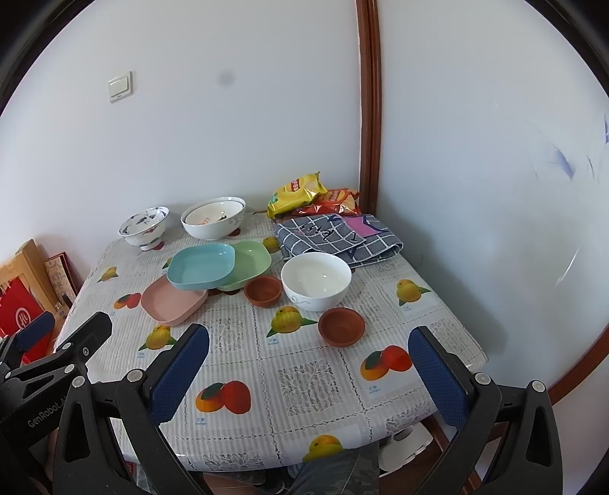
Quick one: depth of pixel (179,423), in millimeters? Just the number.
231
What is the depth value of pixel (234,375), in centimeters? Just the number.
30.6
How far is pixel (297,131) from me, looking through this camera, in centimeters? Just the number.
67.6
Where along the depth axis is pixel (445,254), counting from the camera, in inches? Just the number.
21.4
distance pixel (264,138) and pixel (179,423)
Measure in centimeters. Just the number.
74.9
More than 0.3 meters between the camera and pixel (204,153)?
Yes
